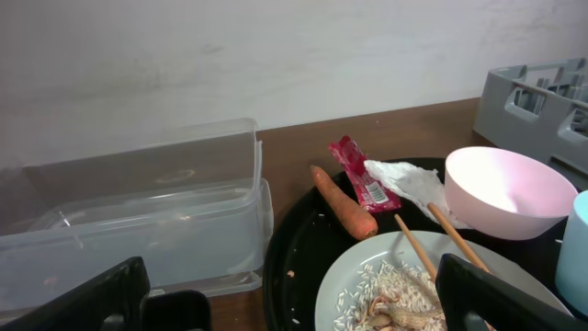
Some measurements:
- Which lies at a greater distance from the gripper's fingertips, the bowl seen at (x=509, y=196) or the carrot?
- the bowl
- For the light-blue cup seen at (x=572, y=263) to reach the location of the carrot seen at (x=358, y=222), what distances along the camera's left/right, up/down and forward/back are needed?
- left 14.7 centimeters; up 1.5 centimeters; forward 9.4 centimeters
